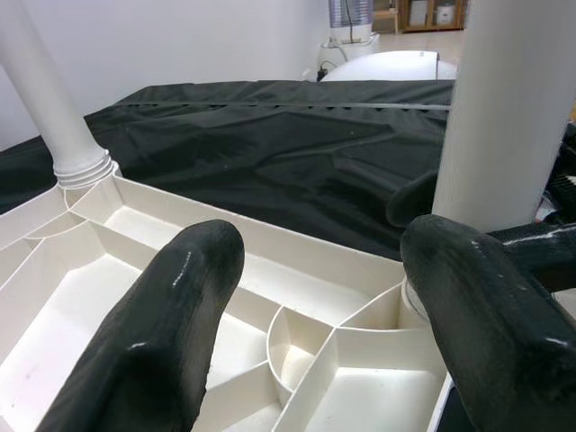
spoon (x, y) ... no spoon in this image
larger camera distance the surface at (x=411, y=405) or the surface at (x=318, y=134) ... the surface at (x=318, y=134)
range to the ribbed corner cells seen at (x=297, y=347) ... 7.7 in
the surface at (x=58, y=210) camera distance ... 12.5 in
